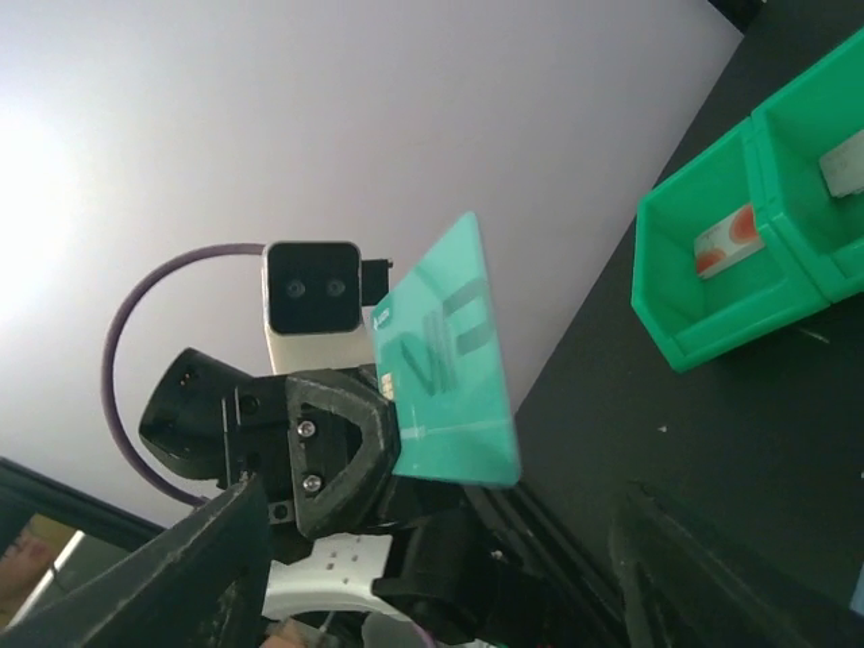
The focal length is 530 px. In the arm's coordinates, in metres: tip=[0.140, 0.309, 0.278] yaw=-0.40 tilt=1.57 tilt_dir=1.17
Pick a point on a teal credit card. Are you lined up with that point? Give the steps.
Teal credit card: pixel (439, 363)
Going straight down, the gripper lands: below the picture
Offset right in the picture ≈ 0.006 m
Offset up in the picture ≈ 0.039 m
Picture right, in the arm's axes = (cos(yaw), sin(yaw)) = (cos(-0.40), sin(-0.40)) = (0.921, -0.389)
Picture up, in the arm's axes = (-sin(yaw), cos(yaw)) = (0.389, 0.921)
Move = offset right × picture right + offset up × picture up = 0.006 × (0.921, -0.389) + 0.039 × (0.389, 0.921) = (0.021, 0.034) m
Goal = tip + move = (0.140, 0.309) + (0.021, 0.034) = (0.161, 0.343) m
Length of the move = √(0.021² + 0.034²) = 0.040 m
Lined up (within 0.02 m)? 0.040 ≥ 0.02, so no
